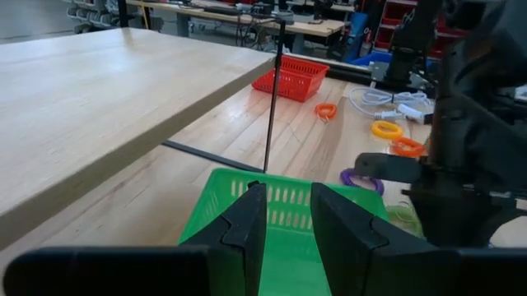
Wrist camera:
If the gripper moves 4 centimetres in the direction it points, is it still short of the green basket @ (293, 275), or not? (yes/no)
yes
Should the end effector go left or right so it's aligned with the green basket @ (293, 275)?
For alignment with the green basket @ (293, 275), the direction of travel is right.
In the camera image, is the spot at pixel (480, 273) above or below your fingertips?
In the camera image, the spot at pixel (480, 273) is below the fingertips.
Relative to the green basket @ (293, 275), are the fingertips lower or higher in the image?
In the image, the fingertips appear higher than the green basket @ (293, 275).
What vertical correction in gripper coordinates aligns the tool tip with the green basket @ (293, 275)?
For the arm to point straight at the green basket @ (293, 275), its up/down shift in the tool frame is 12.6 centimetres down.
